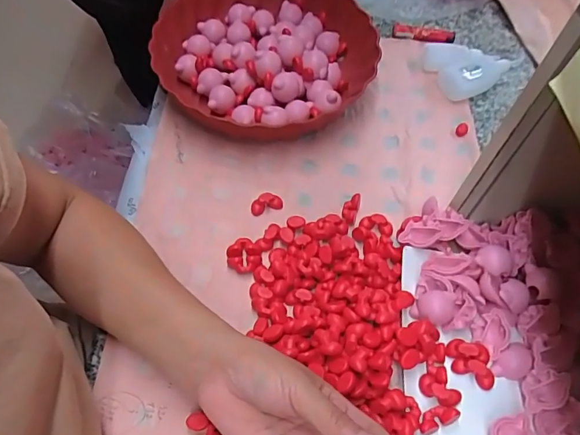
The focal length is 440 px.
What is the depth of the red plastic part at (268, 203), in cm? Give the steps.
Endpoints: (250, 209), (282, 200)
Real size ≈ 3.2 cm
Apparent size = √((282 − 250)² + (209 − 200)²) = 33 px
Depth = focal length × real size ÷ apparent size = 440 × 3.2 ÷ 33 = 42.7 cm
